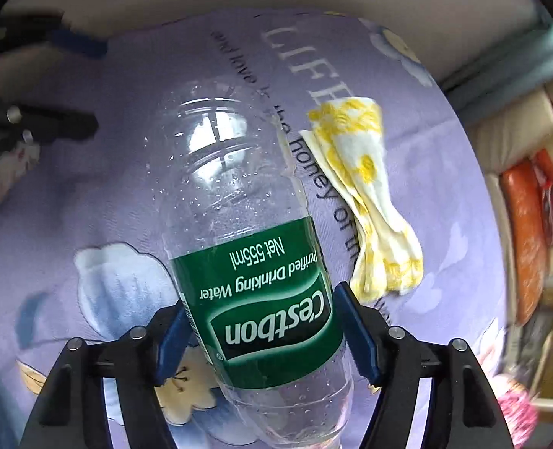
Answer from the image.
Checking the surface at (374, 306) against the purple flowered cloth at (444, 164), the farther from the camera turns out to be the purple flowered cloth at (444, 164).
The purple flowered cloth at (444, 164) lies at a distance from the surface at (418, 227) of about 87mm.
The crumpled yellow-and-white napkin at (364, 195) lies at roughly 131mm from the camera.
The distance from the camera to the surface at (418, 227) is 170mm.
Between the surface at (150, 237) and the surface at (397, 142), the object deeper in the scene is the surface at (397, 142).
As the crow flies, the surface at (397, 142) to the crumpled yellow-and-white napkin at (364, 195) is 87mm.
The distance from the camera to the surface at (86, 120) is 79mm.
